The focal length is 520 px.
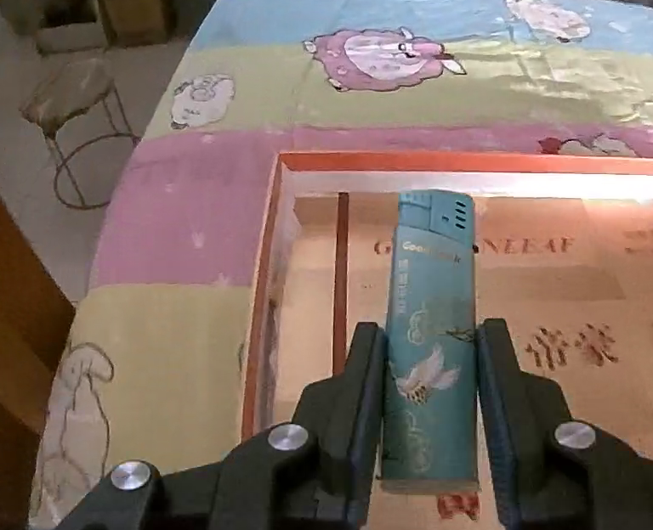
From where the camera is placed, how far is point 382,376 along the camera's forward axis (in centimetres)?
11.2

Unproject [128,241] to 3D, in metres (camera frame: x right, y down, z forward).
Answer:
(-0.118, -0.011, 0.294)

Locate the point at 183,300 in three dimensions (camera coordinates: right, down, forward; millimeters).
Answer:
(-76, 20, 270)

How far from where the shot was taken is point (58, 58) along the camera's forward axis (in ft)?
5.560

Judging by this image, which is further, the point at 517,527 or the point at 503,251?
the point at 503,251

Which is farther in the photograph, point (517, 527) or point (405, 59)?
point (405, 59)

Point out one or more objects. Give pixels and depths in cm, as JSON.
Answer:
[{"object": "stool", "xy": [70, 110], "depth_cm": 103.3}, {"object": "orange-rimmed shallow box", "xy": [508, 166], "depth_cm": 28.5}, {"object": "pastel cartoon-sheep cloth", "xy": [440, 59], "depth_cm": 40.2}, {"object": "teal lighter", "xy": [431, 340], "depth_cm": 11.9}]

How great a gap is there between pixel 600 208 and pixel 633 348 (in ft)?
0.327

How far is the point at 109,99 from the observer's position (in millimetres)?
1407

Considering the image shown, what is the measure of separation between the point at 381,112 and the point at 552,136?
0.124 metres

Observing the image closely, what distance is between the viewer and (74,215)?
1217mm

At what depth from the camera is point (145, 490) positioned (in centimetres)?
7.4

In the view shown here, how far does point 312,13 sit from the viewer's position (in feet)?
1.526

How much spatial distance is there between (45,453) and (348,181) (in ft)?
0.735

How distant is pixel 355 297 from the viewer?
0.259 m

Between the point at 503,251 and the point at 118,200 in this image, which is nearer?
the point at 503,251

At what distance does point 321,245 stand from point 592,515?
0.762 ft

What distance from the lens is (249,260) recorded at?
28.4 cm
